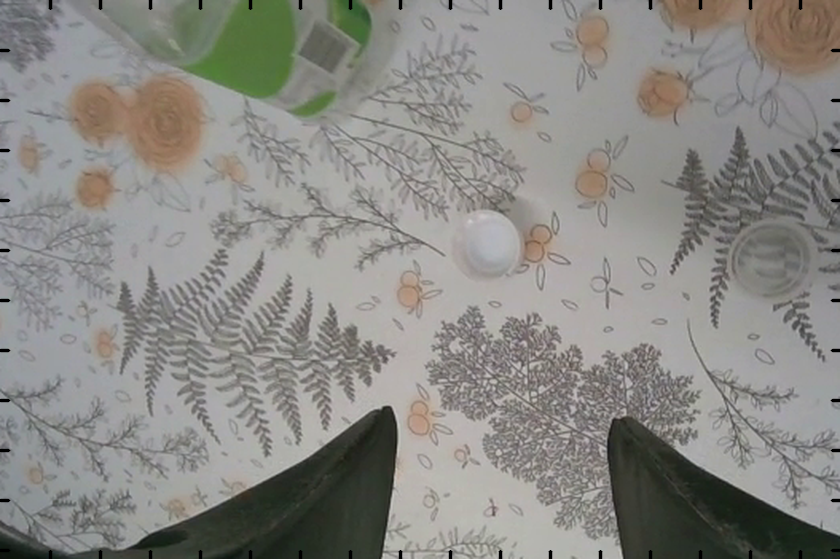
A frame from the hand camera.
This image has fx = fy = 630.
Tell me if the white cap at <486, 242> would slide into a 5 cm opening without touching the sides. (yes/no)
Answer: Yes.
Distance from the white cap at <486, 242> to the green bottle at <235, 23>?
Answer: About 12.0 cm.
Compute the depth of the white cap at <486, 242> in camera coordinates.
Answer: About 26.7 cm.
